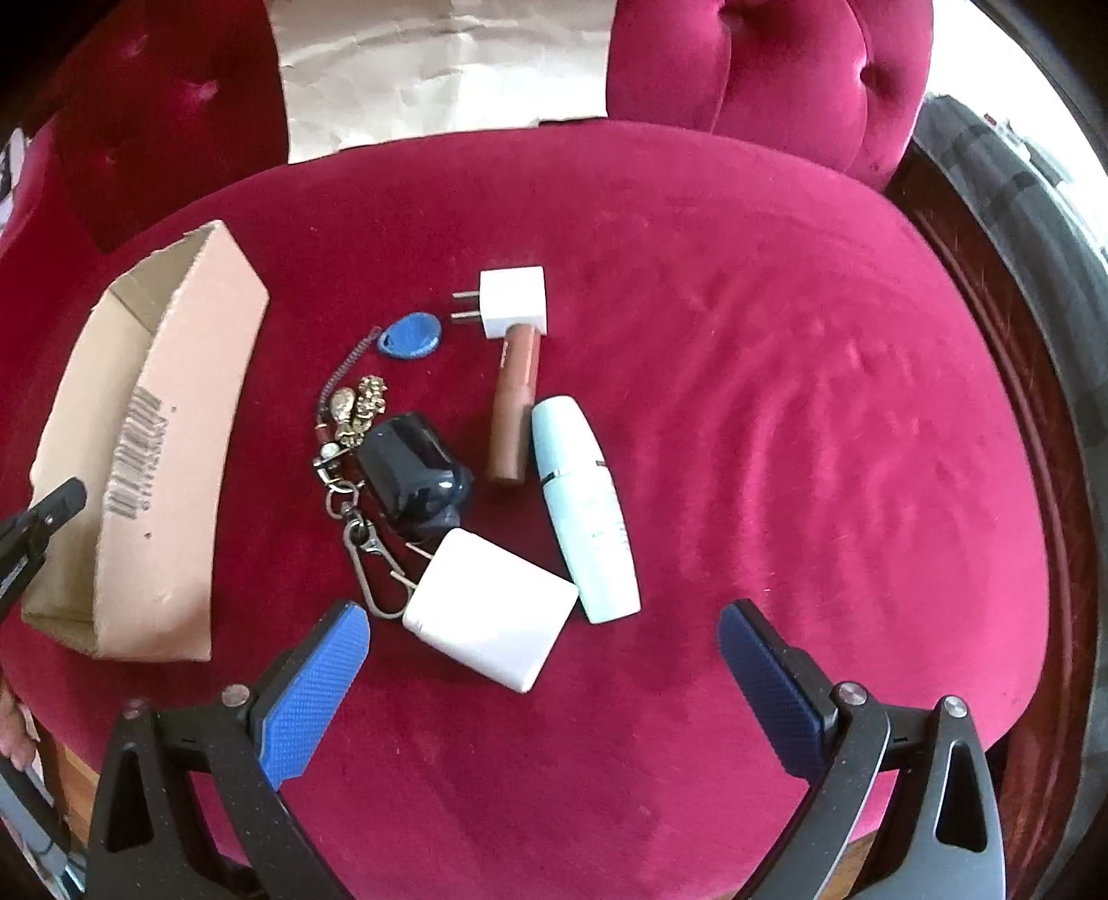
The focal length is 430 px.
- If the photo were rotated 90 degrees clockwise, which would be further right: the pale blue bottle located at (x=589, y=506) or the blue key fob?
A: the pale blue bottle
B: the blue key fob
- B
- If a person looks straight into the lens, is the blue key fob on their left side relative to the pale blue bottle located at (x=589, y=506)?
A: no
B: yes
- A
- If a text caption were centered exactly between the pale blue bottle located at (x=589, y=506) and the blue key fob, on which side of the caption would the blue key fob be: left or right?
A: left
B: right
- A
